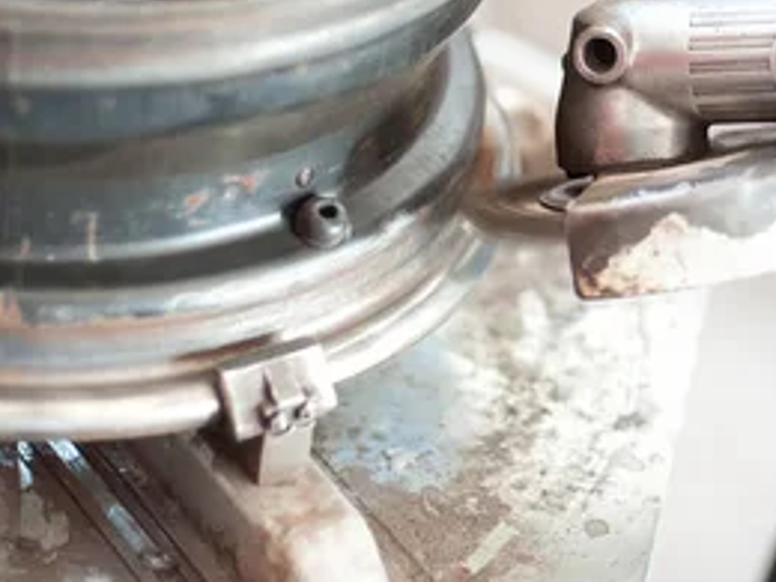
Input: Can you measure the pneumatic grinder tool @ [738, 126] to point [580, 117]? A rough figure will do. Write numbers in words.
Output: six centimetres
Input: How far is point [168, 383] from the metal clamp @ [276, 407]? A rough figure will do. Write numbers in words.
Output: four centimetres
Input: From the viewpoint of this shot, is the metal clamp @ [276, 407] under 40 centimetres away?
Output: no
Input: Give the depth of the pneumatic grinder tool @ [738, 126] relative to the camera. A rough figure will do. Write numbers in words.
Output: ninety-six centimetres
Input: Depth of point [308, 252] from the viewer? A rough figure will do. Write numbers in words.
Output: ninety-three centimetres
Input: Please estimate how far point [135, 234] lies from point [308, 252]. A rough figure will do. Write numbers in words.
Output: six centimetres
